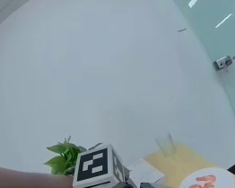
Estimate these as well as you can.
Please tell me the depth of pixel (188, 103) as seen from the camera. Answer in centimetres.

Roughly 96.2 centimetres from the viewpoint.

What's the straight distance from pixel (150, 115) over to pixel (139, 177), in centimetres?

56.7 centimetres or so.

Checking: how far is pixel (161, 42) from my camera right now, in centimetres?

105.3 centimetres or so.

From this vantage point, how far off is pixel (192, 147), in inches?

35.8 inches from the camera.

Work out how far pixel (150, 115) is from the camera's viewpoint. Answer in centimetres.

Approximately 98.1 centimetres.

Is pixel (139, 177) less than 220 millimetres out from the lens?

No

